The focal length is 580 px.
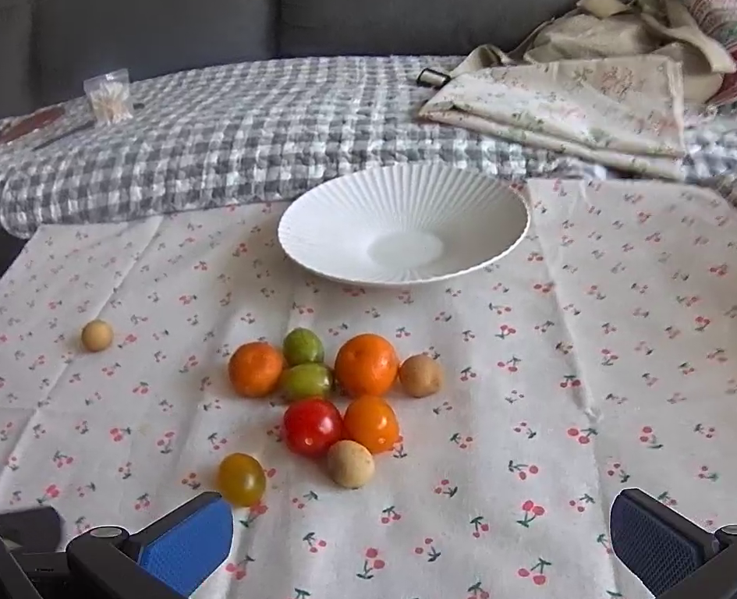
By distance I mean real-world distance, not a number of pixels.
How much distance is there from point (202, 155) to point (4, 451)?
0.402 m

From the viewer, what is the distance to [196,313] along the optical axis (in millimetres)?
487

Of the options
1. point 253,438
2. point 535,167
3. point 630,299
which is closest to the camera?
point 253,438

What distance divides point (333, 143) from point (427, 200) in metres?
0.149

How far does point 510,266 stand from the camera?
493 mm

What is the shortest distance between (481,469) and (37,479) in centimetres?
30.1

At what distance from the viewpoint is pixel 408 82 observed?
84.1cm

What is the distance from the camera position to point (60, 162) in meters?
0.684

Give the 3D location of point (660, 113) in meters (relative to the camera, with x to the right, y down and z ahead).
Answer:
(0.347, -0.234, 0.619)

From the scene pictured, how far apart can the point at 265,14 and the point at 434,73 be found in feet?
1.494

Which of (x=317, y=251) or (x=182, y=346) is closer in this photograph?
(x=182, y=346)

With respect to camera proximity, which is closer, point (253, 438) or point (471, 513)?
point (471, 513)

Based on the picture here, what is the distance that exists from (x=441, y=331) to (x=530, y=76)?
48.5cm

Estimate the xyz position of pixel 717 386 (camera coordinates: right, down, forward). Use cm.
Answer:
(23.4, 5.5, 34.0)

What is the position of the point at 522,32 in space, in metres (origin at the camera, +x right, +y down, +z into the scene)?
(0.262, -0.484, 0.940)

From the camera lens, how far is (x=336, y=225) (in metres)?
0.539

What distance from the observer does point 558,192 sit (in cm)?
56.2

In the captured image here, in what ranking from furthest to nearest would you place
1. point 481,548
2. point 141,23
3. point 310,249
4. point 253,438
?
point 141,23 → point 310,249 → point 253,438 → point 481,548

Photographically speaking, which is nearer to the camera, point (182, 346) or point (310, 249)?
point (182, 346)

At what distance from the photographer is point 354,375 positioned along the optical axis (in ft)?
1.203

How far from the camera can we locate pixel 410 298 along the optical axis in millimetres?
468

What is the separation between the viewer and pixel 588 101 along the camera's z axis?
0.680 meters

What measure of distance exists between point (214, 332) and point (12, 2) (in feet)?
4.012
